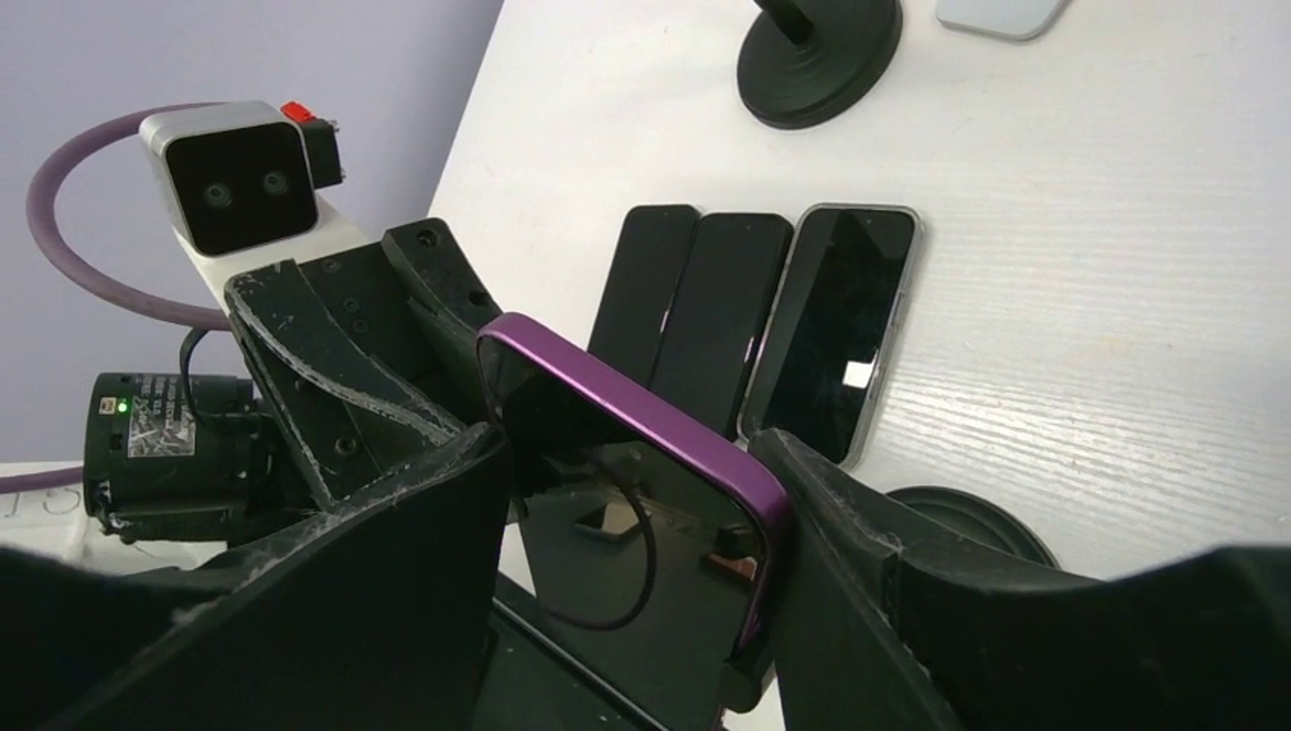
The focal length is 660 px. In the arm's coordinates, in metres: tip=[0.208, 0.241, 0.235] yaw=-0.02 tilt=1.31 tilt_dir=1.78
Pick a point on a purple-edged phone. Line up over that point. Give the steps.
Purple-edged phone: pixel (599, 434)
Going straight down, the gripper lands at: (629, 442)
Offset right in the image ≈ 0.015 m (as if seen from straight overhead; perspective puts the point's pixel left of the landing spot)
Offset up in the image ≈ -0.006 m
Image right, in the arm's axes = (cos(yaw), sin(yaw)) = (cos(-0.02), sin(-0.02)) = (1.000, -0.020)
Image up, in the arm's axes = (-sin(yaw), cos(yaw)) = (0.020, 1.000)
Move = offset right × image right + offset up × image up = 0.015 × (1.000, -0.020) + (-0.006) × (0.020, 1.000) = (0.015, -0.006) m
Target = tip + move = (0.208, 0.241) + (0.015, -0.006) = (0.223, 0.235) m
Distance to move = √(0.015² + (-0.006)²) = 0.016 m
Lined up already (within 0.02 m)? 0.016 < 0.02, so yes
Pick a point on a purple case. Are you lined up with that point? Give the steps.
Purple case: pixel (666, 427)
Going straight down, the gripper lands at: (629, 442)
Offset right in the image ≈ 0.030 m
Offset up in the image ≈ -0.006 m (as if seen from straight overhead; perspective puts the point's pixel above the landing spot)
Image right, in the arm's axes = (cos(yaw), sin(yaw)) = (cos(-0.02), sin(-0.02)) = (1.000, -0.020)
Image up, in the arm's axes = (-sin(yaw), cos(yaw)) = (0.020, 1.000)
Move = offset right × image right + offset up × image up = 0.030 × (1.000, -0.020) + (-0.006) × (0.020, 1.000) = (0.030, -0.007) m
Target = tip + move = (0.208, 0.241) + (0.030, -0.007) = (0.238, 0.234) m
Distance to move = √(0.030² + (-0.007)²) = 0.031 m
Lined up (within 0.02 m)? 0.031 ≥ 0.02, so no
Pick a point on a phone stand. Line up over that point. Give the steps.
Phone stand: pixel (818, 49)
Going straight down, the gripper lands at: (629, 442)
Offset right in the image ≈ -0.026 m (as if seen from straight overhead; perspective puts the point's pixel right of the landing spot)
Offset up in the image ≈ 0.297 m
Image right, in the arm's axes = (cos(yaw), sin(yaw)) = (cos(-0.02), sin(-0.02)) = (1.000, -0.020)
Image up, in the arm's axes = (-sin(yaw), cos(yaw)) = (0.020, 1.000)
Move = offset right × image right + offset up × image up = -0.026 × (1.000, -0.020) + 0.297 × (0.020, 1.000) = (-0.020, 0.298) m
Target = tip + move = (0.208, 0.241) + (-0.020, 0.298) = (0.188, 0.539) m
Distance to move = √((-0.020)² + 0.298²) = 0.299 m
Lined up already (within 0.02 m)? 0.299 ≥ 0.02, so no
